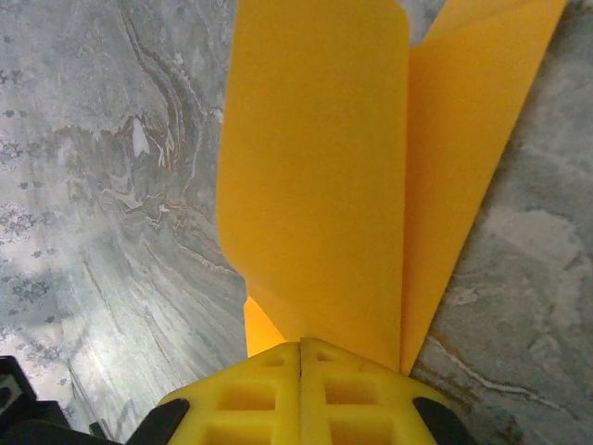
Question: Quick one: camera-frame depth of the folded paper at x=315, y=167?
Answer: 7 centimeters.

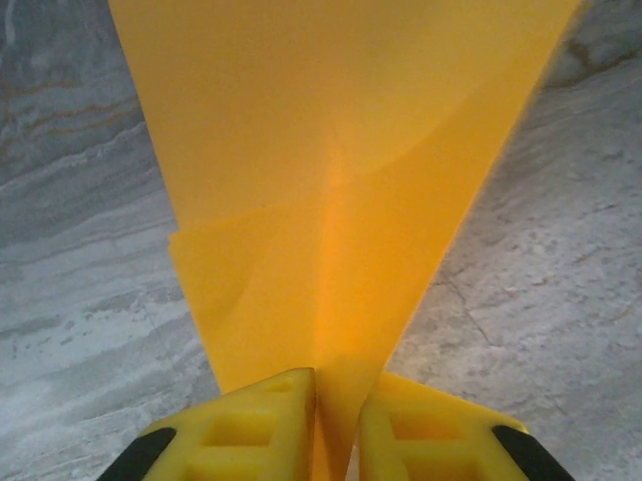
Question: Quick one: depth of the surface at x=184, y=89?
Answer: 9 centimeters.

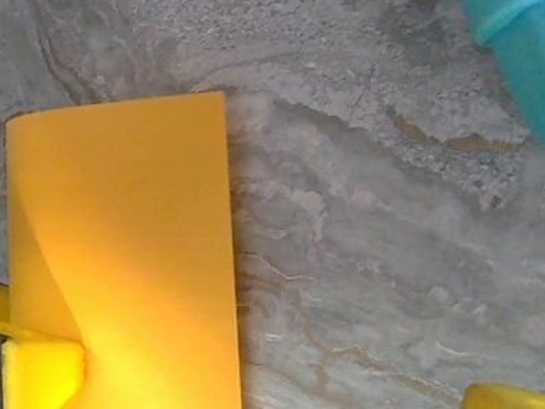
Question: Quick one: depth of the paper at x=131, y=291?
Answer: 20 centimeters.

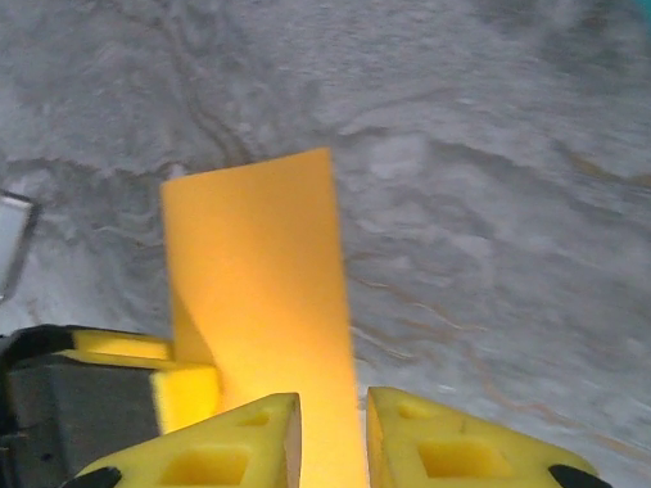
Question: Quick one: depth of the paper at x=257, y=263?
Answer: 22 centimeters.

